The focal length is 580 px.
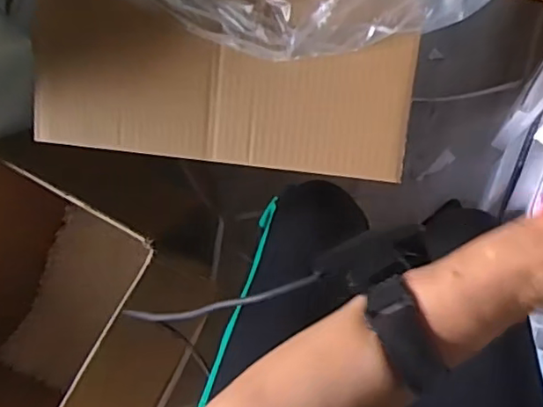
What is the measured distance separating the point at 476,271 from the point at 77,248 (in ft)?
2.87

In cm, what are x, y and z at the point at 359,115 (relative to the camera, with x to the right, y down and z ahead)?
(8.7, -8.5, 57.2)

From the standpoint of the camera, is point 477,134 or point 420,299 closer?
point 420,299

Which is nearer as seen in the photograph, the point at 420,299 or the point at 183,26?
the point at 420,299

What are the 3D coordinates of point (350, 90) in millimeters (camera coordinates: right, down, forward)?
(78, -108, 569)

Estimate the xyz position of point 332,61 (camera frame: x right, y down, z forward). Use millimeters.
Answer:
(59, -135, 567)

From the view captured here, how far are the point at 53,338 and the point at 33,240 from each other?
0.17 metres

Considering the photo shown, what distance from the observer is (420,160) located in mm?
1099

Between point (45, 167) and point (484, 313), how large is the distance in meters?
0.66

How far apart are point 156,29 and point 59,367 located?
2.096 feet

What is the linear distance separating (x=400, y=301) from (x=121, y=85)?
1.402 ft

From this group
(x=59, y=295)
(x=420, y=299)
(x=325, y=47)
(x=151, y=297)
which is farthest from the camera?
(x=59, y=295)

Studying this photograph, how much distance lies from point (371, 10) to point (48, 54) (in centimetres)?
33.4

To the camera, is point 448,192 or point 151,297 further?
point 448,192

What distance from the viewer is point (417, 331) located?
0.29 meters

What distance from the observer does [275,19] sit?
577 mm

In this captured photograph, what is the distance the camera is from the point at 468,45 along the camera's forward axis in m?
1.15

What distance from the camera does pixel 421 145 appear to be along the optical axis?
3.620ft

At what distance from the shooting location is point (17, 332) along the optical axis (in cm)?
104.3

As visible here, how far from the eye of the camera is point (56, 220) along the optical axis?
102.7 centimetres

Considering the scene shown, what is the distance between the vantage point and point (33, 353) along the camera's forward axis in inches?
39.63

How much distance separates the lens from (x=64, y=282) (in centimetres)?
103.3

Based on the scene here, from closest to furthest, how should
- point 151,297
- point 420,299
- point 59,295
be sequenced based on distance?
point 420,299 → point 151,297 → point 59,295
